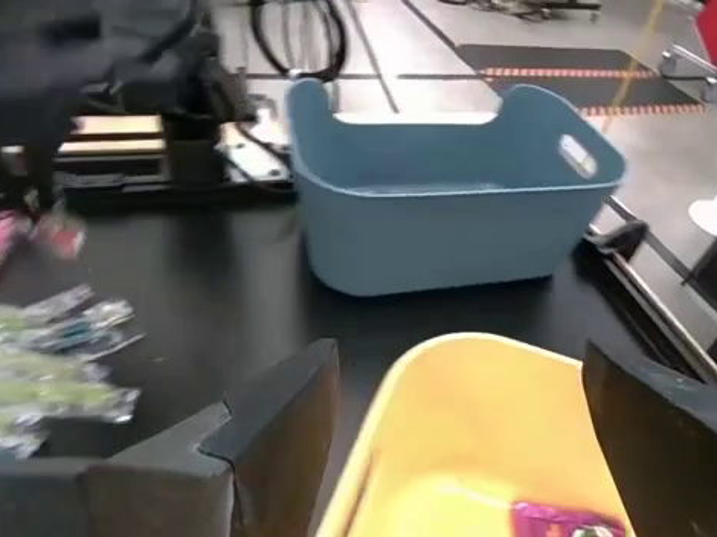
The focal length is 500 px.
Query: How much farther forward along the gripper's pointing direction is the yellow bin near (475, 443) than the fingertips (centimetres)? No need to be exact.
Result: 14
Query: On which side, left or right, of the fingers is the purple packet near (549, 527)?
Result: right
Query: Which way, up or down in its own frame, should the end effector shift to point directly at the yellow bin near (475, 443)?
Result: down
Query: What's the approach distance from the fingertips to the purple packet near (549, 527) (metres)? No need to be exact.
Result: 0.12
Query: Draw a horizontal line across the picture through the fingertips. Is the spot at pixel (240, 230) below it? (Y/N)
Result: N
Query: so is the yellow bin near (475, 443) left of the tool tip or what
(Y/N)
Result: N
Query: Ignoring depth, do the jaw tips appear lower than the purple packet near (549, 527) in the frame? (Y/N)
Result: N
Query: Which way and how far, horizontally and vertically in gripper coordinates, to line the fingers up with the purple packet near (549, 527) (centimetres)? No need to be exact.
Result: right: 7 / down: 18
